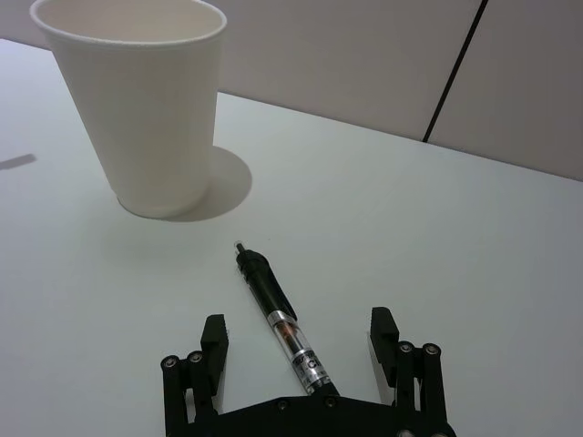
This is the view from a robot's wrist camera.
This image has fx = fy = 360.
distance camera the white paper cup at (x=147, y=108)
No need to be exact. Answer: 17 cm
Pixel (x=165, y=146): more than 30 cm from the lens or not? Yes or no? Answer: no
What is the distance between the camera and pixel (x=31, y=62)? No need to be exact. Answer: 37 cm
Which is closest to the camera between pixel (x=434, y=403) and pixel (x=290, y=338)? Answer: pixel (x=434, y=403)
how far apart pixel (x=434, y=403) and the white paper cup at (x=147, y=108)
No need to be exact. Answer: 17 cm
